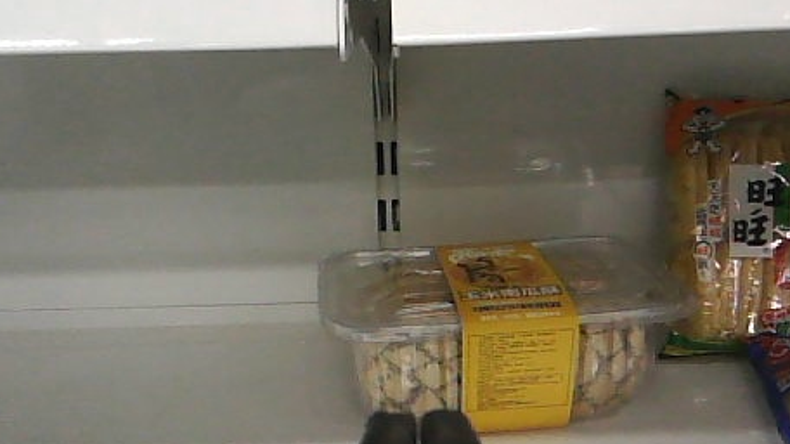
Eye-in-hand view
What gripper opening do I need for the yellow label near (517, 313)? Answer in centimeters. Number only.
7.1
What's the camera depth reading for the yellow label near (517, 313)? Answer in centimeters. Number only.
52.0
